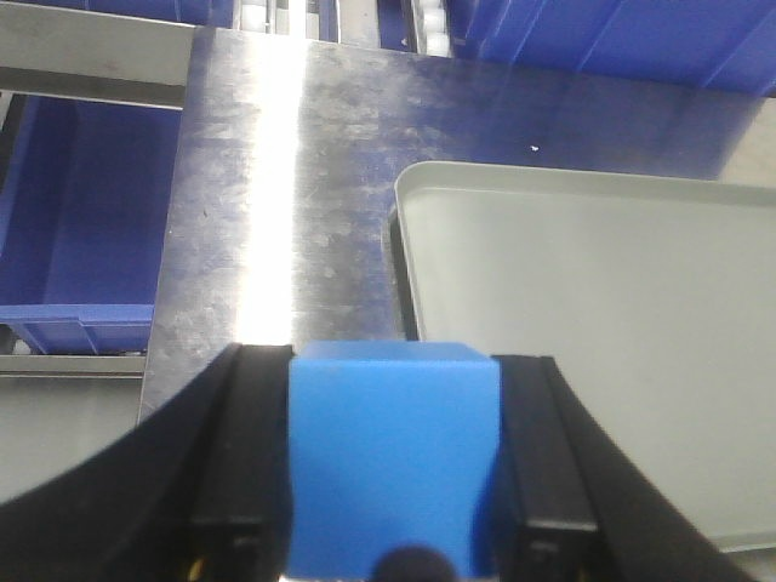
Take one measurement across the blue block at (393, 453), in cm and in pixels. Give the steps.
Actual span: about 3.2 cm
Endpoints: (392, 549), (396, 341)
Span in pixels = sqrt((396 - 392)^2 + (549 - 341)^2) = 208 px
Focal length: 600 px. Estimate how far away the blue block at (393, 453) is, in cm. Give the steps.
Distance from the camera = focal length * actual span / span in pixels = 600 * 3.2 / 208 = 9.2 cm
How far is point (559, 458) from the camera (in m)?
0.09
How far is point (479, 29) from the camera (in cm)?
50.9
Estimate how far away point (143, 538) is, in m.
0.06
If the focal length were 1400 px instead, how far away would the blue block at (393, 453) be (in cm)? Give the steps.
Distance from the camera = focal length * actual span / span in pixels = 1400 * 3.2 / 208 = 21.5 cm
